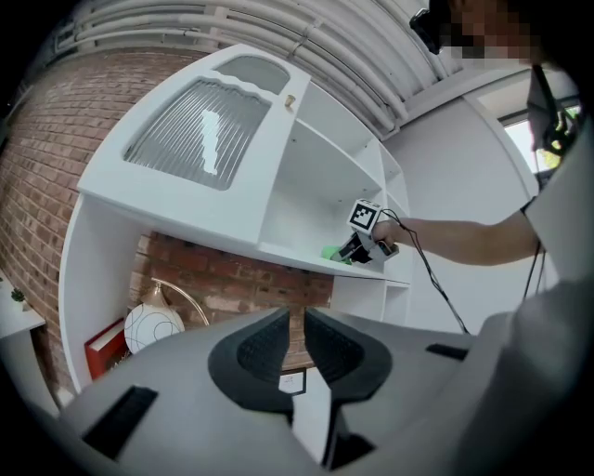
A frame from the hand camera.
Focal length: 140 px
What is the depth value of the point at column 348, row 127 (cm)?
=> I'd say 53.2 cm.
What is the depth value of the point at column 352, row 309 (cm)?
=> I'd say 45.9 cm.
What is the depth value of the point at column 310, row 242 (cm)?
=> I'd say 55.9 cm.
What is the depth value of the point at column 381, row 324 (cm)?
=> I'd say 6.7 cm.
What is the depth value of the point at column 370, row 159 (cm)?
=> I'd say 54.5 cm.
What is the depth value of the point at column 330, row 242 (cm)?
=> I'd say 61.6 cm.
